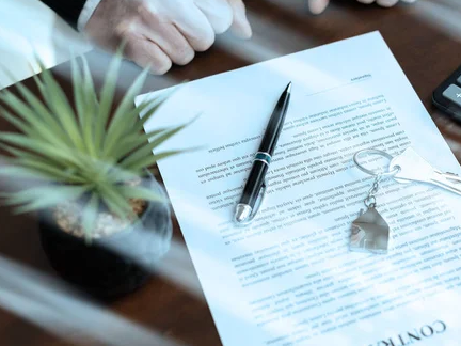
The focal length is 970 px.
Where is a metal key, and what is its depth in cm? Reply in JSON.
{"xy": [425, 173], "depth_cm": 67.8}
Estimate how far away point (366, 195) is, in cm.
66.8
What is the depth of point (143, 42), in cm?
72.2
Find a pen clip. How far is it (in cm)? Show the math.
Location: (255, 206)
Endpoints: (245, 225), (265, 182)
Size in pixels = √((265 − 245)² + (225 − 182)²) = 47 px
Actual size ≈ 3.3 cm
Depth = focal length × actual size / size in pixels = 970 × 3.3 / 47 = 68.1 cm
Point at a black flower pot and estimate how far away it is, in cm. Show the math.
Location: (111, 251)
Endpoints: (53, 267), (172, 234)
Size in pixels = √((172 − 53)² + (267 − 234)²) = 123 px
Actual size ≈ 7.6 cm
Depth = focal length × actual size / size in pixels = 970 × 7.6 / 123 = 59.9 cm
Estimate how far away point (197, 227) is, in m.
0.651
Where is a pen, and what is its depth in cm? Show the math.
Location: (263, 161)
Endpoints: (241, 222), (290, 82)
Size in pixels = √((290 − 241)² + (222 − 82)²) = 148 px
Actual size ≈ 10.1 cm
Depth = focal length × actual size / size in pixels = 970 × 10.1 / 148 = 66.2 cm
